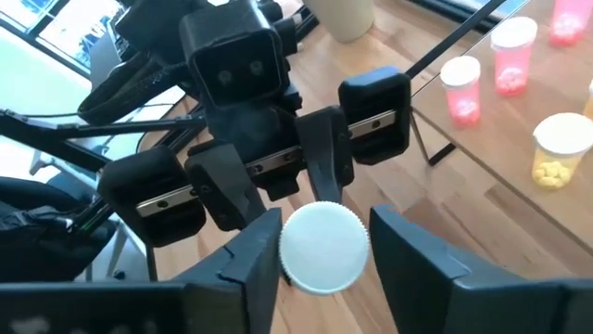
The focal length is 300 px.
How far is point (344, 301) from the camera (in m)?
0.40
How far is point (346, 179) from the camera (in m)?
0.19
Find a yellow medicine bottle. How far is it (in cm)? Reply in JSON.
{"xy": [562, 134], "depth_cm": 17.3}
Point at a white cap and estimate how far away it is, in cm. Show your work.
Position in the image: (324, 236)
Edges: (303, 206), (344, 288)
Size in pixels = sqrt((344 - 303)**2 + (288 - 206)**2) = 92 px
Real size ~ 2.8 cm
Depth = focal length * real size / size in pixels = 300 * 2.8 / 92 = 9.1 cm
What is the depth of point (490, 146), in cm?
24.9
